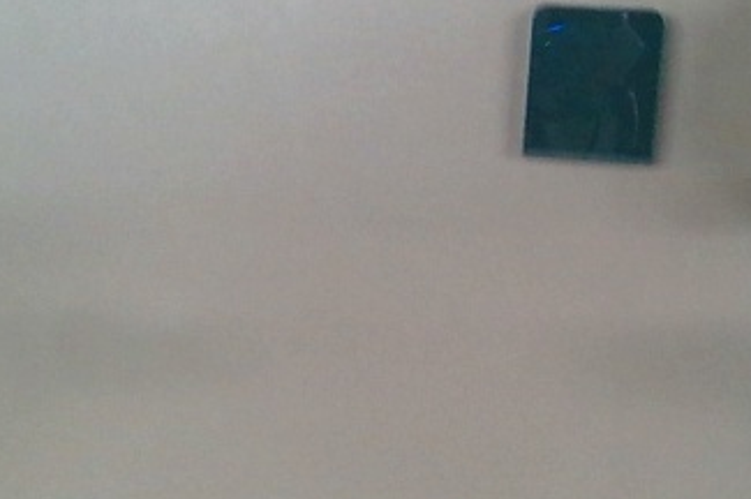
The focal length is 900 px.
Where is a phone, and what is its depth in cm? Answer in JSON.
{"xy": [592, 82], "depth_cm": 49.3}
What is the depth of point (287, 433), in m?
0.563
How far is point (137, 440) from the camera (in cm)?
58.0
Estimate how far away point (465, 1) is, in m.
0.496
